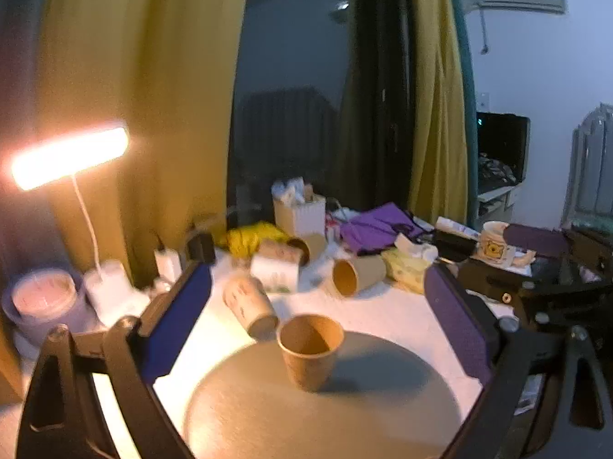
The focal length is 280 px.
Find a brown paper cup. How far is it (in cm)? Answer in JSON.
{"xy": [354, 274], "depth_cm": 49.3}
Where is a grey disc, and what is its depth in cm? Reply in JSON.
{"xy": [384, 412], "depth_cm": 24.1}
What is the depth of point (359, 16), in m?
1.160
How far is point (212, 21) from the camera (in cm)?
40.6
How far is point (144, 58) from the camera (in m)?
0.386
